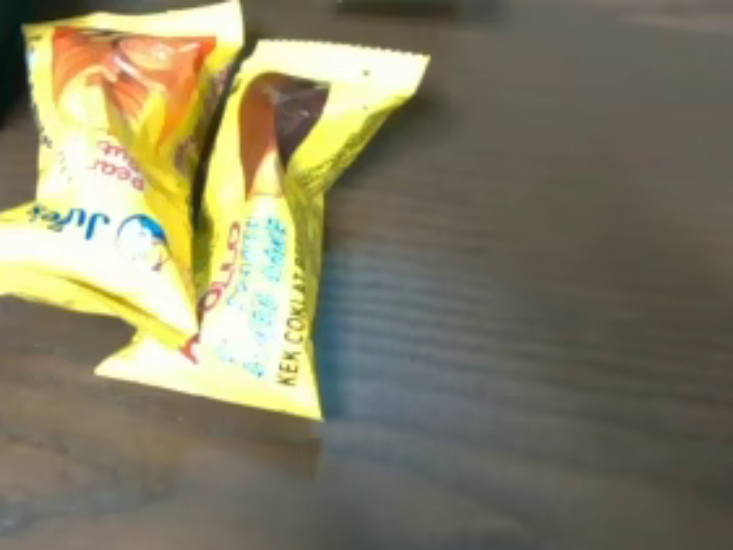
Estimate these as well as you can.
Question: checking depth order, pixel 327,439 or pixel 551,63 nearer the camera?
a) pixel 327,439
b) pixel 551,63
Answer: a) pixel 327,439

Question: what is distance between pixel 494,24 and pixel 551,63
a) 4.8in
b) 1.6in
c) 0.9in
d) 2.8in
Answer: c) 0.9in

Question: which one is more distant pixel 157,277 or pixel 392,350
a) pixel 157,277
b) pixel 392,350
Answer: b) pixel 392,350

Question: What's the depth to pixel 113,465?
a) 15.6in
b) 7.6in
Answer: b) 7.6in

Question: How far back from the lens is pixel 37,441?
a) 7.6in
b) 35.6in
c) 3.5in
d) 16.5in
Answer: a) 7.6in

Question: Estimate how far from the lens pixel 494,24 is.
a) 11.0in
b) 19.5in
Answer: a) 11.0in

Question: how far apart pixel 113,465 and pixel 157,277
a) 1.1in
b) 3.1in
c) 5.3in
d) 1.8in
Answer: d) 1.8in

